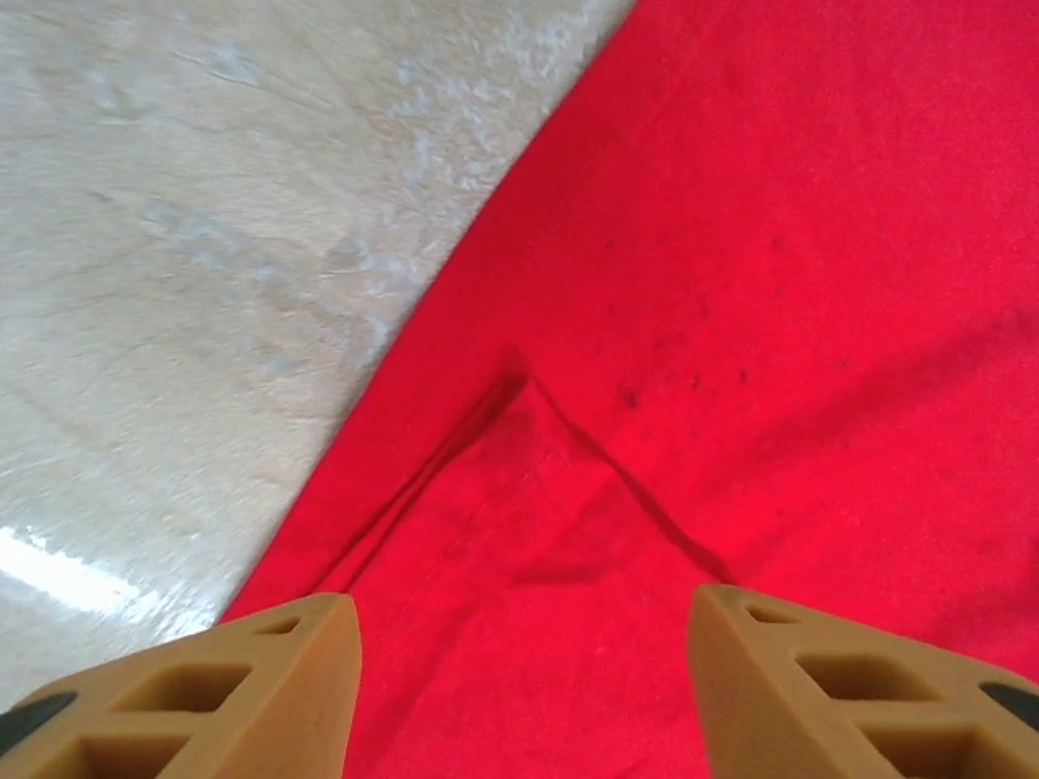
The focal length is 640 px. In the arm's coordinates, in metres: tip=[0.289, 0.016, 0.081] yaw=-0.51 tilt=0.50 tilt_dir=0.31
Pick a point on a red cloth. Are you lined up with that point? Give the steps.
Red cloth: at (731, 244)
Where the gripper would land: (427, 503)
Offset right in the image ≈ 0.082 m
Offset up in the image ≈ 0.066 m
Image right, in the arm's axes = (cos(yaw), sin(yaw)) = (cos(-0.51), sin(-0.51)) = (0.873, -0.488)
Image up, in the arm's axes = (-sin(yaw), cos(yaw)) = (0.488, 0.873)
Move = offset right × image right + offset up × image up = 0.082 × (0.873, -0.488) + 0.066 × (0.488, 0.873) = (0.104, 0.018) m
Target = tip + move = (0.289, 0.016) + (0.104, 0.018) = (0.393, 0.034) m
Distance to move = √(0.104² + 0.018²) = 0.106 m
Lined up (within 0.02 m)? 0.106 ≥ 0.02, so no
